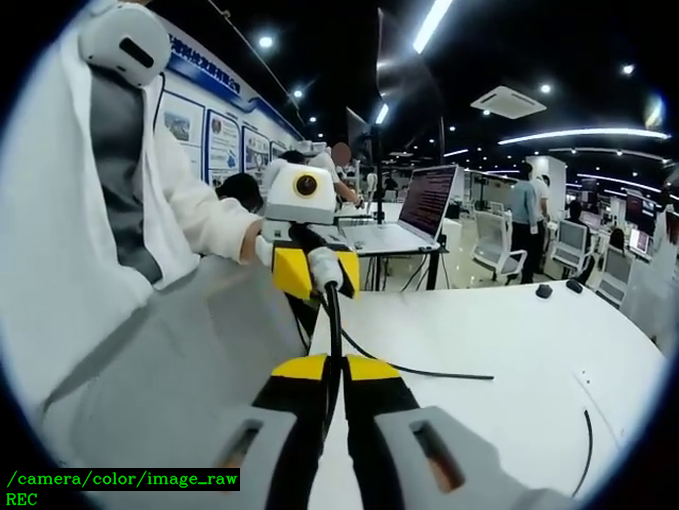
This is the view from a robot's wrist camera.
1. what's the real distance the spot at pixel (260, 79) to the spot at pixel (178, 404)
about 361.1cm
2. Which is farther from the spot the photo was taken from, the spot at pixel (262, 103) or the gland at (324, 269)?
the spot at pixel (262, 103)
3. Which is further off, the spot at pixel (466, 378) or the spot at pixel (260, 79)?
the spot at pixel (260, 79)
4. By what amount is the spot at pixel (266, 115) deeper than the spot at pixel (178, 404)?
about 278.0cm
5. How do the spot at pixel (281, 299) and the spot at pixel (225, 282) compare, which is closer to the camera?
the spot at pixel (225, 282)
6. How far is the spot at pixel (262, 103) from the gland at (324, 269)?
about 354.3cm
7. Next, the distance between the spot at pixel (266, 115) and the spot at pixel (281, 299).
about 358.3cm
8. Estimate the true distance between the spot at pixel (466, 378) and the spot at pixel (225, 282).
about 44.4cm
